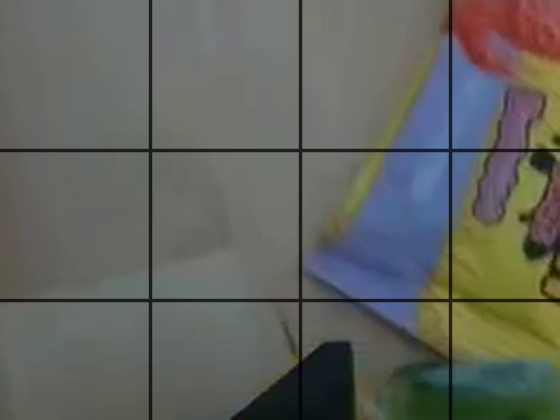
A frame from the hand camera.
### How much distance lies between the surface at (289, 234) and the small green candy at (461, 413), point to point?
42 millimetres

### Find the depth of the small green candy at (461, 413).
122 millimetres

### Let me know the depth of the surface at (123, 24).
140 millimetres

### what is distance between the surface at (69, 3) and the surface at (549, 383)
105 millimetres

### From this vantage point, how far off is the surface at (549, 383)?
124 millimetres

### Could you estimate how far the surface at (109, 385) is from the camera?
126 millimetres

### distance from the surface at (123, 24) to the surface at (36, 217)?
37 millimetres

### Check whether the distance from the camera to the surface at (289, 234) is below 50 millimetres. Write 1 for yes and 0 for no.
0

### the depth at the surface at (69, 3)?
140 millimetres

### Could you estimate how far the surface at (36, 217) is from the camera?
131 millimetres

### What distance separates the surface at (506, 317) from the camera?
127 millimetres

